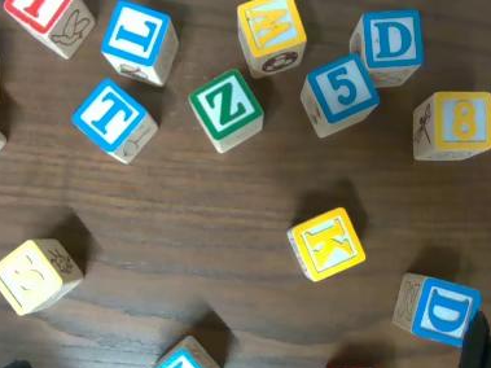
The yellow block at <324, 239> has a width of 3.2 centimeters.
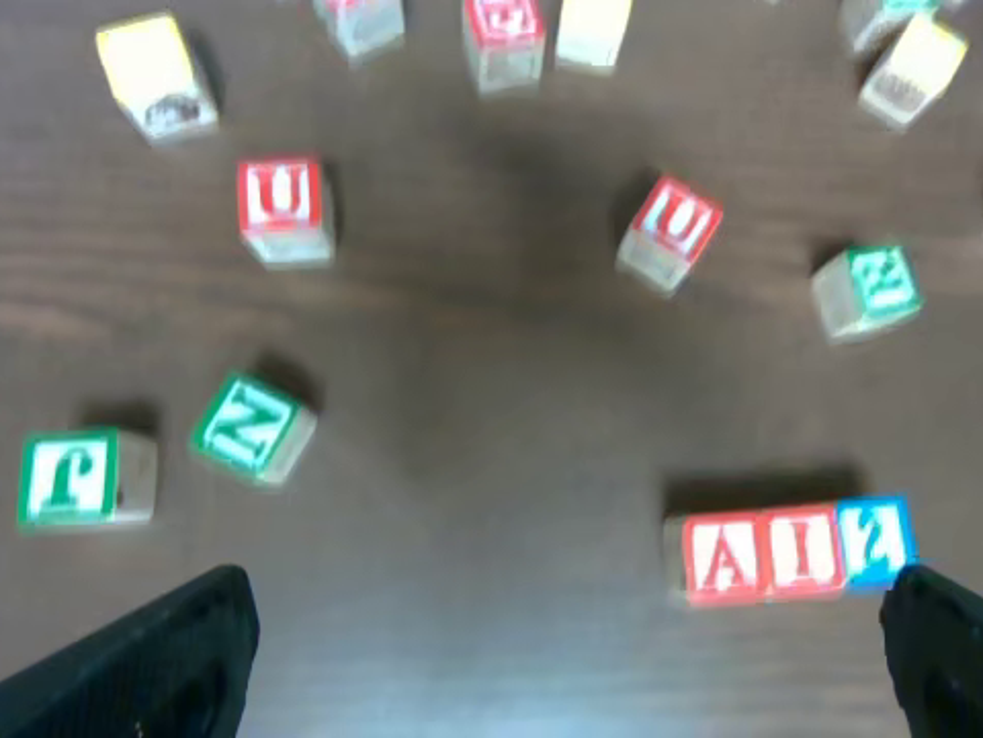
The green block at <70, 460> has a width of 3.1 centimeters.
